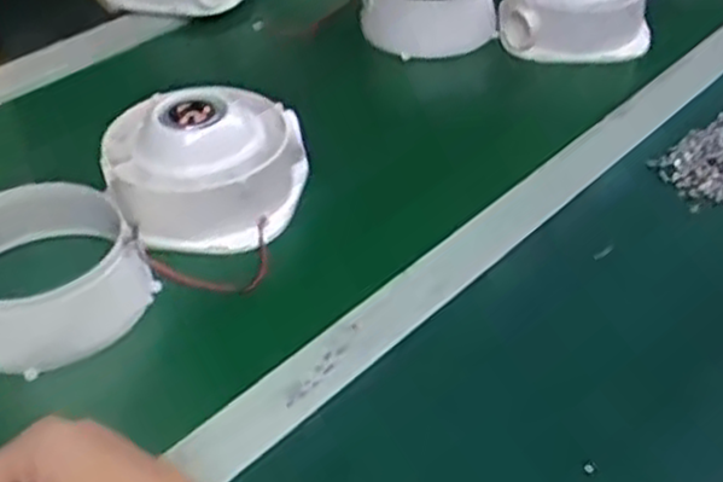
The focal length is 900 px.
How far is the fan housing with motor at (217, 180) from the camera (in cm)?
63.6
